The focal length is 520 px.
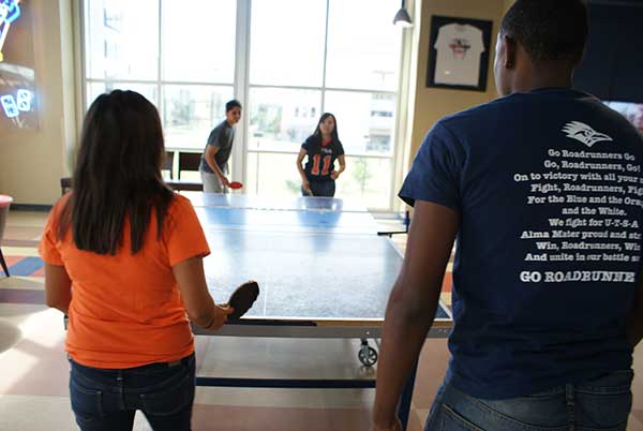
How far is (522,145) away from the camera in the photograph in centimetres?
84

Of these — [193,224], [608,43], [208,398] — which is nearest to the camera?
[193,224]

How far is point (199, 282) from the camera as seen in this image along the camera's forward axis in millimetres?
1207

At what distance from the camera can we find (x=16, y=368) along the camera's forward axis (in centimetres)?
279

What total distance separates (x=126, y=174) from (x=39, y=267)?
3.98m

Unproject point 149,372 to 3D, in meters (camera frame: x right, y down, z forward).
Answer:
(-0.42, 0.38, 1.26)

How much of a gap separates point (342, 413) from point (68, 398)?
4.32ft

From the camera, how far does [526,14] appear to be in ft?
2.95

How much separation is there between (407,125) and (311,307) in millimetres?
6103

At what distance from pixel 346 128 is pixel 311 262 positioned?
5714 mm

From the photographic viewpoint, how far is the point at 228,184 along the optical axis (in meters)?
4.64

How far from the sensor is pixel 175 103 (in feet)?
25.1

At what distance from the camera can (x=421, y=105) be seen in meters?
7.14

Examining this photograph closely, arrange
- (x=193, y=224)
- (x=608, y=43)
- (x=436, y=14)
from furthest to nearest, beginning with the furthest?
1. (x=436, y=14)
2. (x=608, y=43)
3. (x=193, y=224)

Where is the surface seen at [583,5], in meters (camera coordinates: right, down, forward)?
(0.46, -0.37, 0.92)

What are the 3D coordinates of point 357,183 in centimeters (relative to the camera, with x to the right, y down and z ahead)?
(55, -48, 798)

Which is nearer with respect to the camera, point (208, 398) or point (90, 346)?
point (90, 346)

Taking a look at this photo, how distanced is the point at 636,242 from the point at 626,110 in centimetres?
571

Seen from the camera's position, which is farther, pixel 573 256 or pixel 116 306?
pixel 116 306

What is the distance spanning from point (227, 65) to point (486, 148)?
23.6ft

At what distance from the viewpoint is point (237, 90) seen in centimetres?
754

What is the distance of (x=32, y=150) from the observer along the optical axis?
715 cm

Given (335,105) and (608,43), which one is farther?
(335,105)
